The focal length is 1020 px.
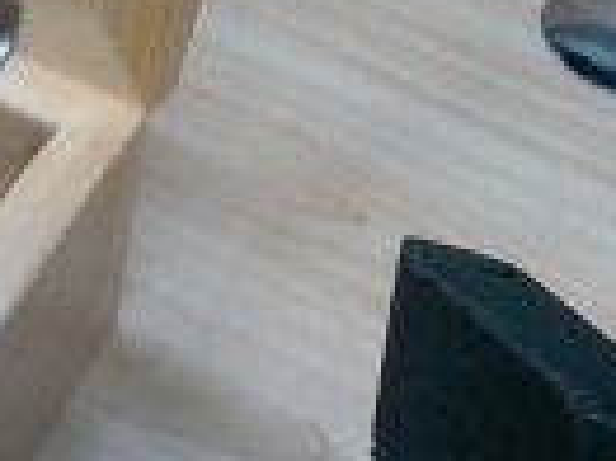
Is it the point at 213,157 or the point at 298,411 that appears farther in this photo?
the point at 213,157

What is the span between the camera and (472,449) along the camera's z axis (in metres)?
0.093

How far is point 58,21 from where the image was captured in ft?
0.574

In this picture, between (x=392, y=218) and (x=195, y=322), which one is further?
(x=392, y=218)

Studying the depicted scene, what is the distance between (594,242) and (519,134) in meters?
0.036

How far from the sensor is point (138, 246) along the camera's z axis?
9.75 inches

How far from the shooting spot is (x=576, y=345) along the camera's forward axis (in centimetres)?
8.9

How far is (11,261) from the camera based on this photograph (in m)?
0.153

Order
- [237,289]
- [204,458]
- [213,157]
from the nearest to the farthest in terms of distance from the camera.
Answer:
[204,458], [237,289], [213,157]

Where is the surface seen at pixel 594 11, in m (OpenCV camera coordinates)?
(0.084, -0.066, 0.346)

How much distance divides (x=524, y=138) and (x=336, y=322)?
8.2cm

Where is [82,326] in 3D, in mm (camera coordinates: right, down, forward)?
(-45, 19, 202)

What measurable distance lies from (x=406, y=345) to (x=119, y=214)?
3.92 inches

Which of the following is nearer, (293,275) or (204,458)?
(204,458)

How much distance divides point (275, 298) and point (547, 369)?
167mm

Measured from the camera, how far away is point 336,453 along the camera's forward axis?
0.229 metres

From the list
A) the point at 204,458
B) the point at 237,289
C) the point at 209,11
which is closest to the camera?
the point at 204,458

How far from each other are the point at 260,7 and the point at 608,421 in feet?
0.797

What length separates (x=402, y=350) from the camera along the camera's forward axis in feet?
0.349

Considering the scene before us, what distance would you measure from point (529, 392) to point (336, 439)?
0.150m

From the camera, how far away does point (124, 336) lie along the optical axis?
0.233 metres

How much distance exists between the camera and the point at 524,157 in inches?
11.47

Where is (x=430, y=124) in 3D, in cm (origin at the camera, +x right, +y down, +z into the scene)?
(3.1, -2.8, 29.2)
